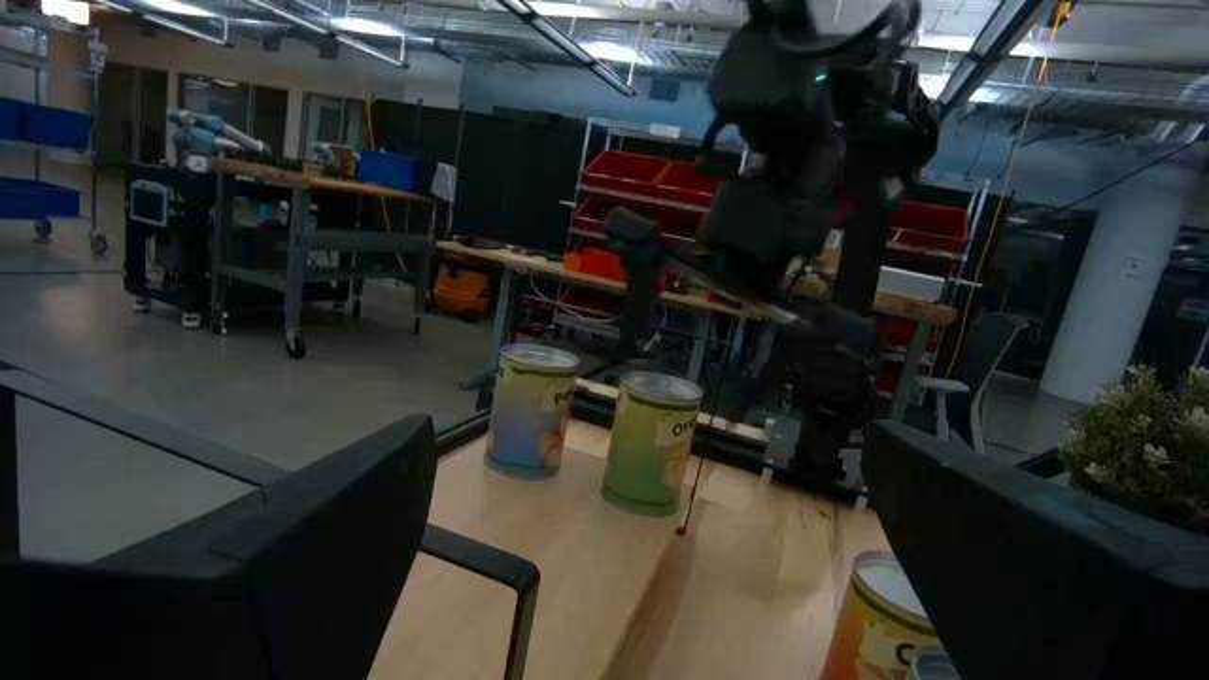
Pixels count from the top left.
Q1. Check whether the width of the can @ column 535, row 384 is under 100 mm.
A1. Yes.

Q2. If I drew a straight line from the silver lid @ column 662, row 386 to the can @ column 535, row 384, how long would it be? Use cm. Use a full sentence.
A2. The distance from the silver lid @ column 662, row 386 to the can @ column 535, row 384 is 10.1 cm.

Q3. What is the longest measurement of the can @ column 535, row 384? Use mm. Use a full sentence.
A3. The length of the can @ column 535, row 384 is about 111 mm.

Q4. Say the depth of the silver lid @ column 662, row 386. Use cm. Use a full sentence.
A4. Looking through the camera, the silver lid @ column 662, row 386 is about 48.6 cm away.

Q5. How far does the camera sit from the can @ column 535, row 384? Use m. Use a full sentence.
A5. The z-distance from the camera to the can @ column 535, row 384 is 0.491 m.

